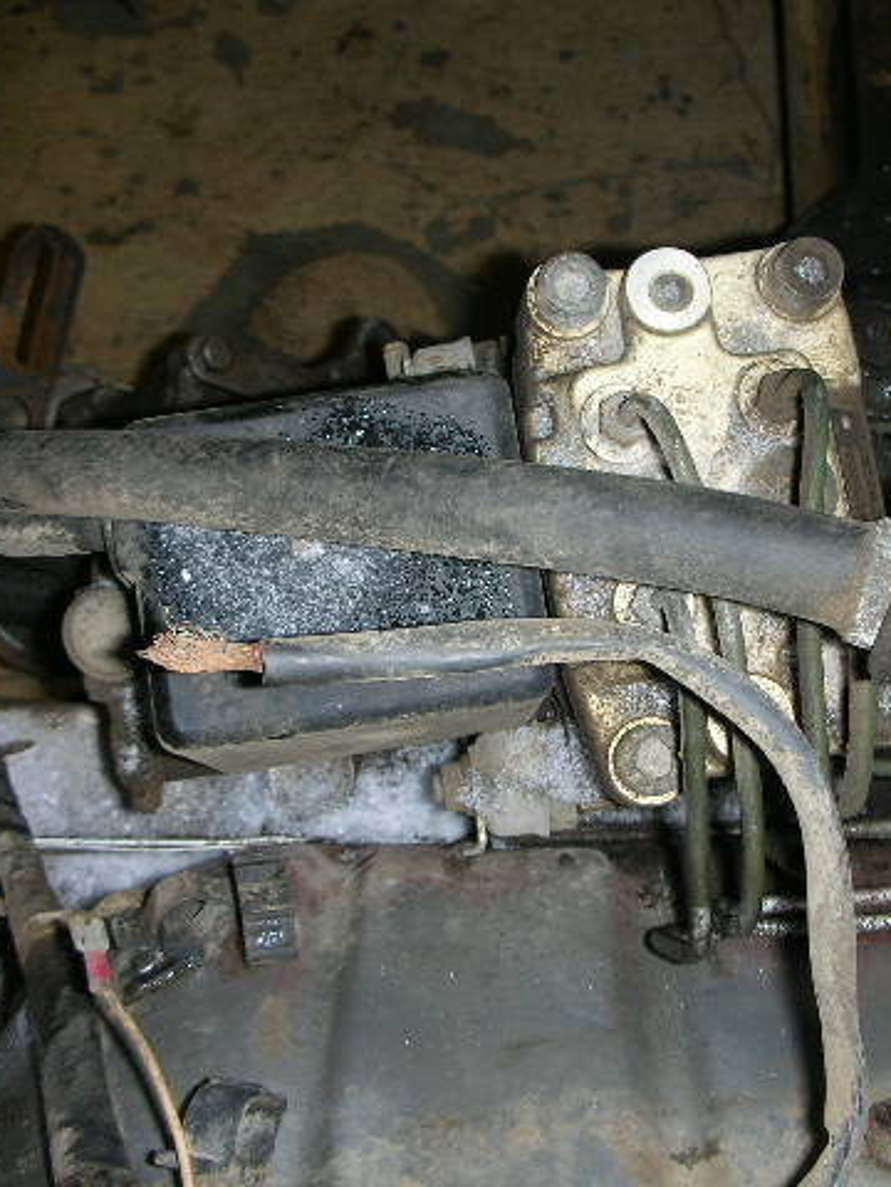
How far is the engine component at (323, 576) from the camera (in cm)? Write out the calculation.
Edge pixels: (141, 634), (537, 573)
True size: about 10.3 cm
Apparent size = sqrt((537 - 141)^2 + (634 - 573)^2) = 401 px
Focal length: about 1600 px
Depth = focal length * true size / apparent size = 1600 * 10.3 / 401 = 41.1 cm
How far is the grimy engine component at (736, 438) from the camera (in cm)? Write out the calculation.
Edge pixels: (581, 253), (669, 803)
True size: about 14.2 cm
Apparent size = sqrt((669 - 581)^2 + (803 - 253)^2) = 557 px
Depth = focal length * true size / apparent size = 1600 * 14.2 / 557 = 40.8 cm
